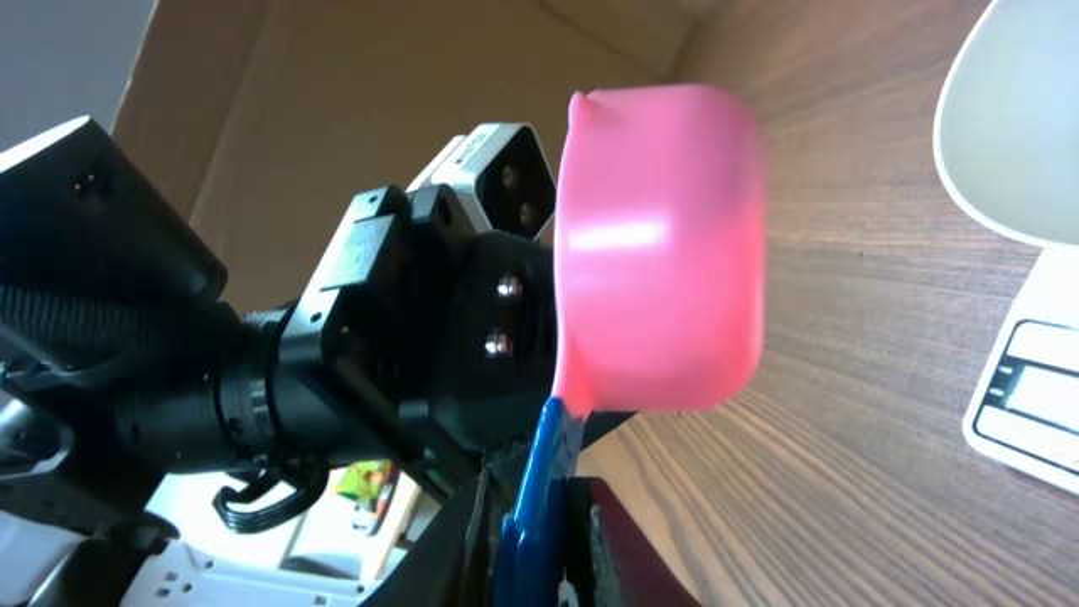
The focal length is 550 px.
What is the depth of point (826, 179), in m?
0.43
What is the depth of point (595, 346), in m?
0.11
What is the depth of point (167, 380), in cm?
18.0
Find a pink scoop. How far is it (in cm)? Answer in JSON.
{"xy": [661, 179], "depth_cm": 9.9}
